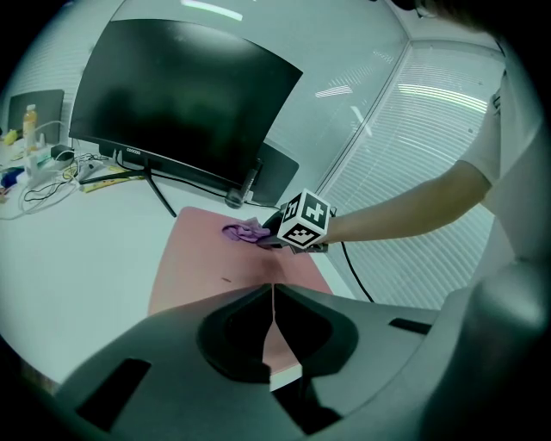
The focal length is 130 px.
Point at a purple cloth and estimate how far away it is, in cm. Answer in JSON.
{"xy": [250, 230], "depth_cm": 33.3}
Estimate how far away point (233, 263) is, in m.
0.276
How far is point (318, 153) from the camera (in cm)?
58.2
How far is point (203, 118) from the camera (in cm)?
22.9
